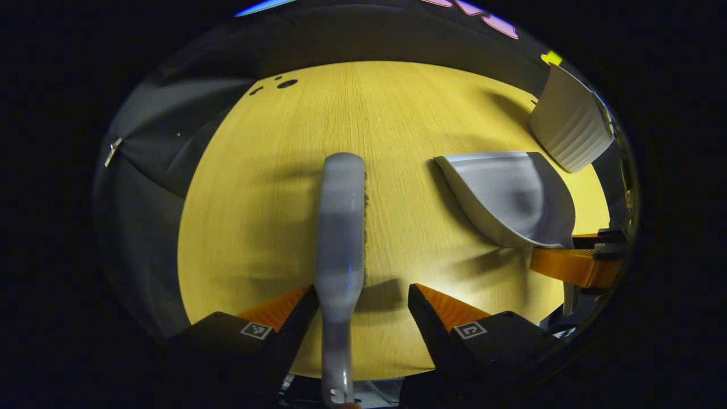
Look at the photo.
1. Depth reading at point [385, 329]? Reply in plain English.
Somewhere near 13.8 cm.
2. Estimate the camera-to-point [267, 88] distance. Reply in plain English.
It's 32.8 cm away.
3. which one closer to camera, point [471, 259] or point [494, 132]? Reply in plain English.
It looks like point [471, 259] is nearer.
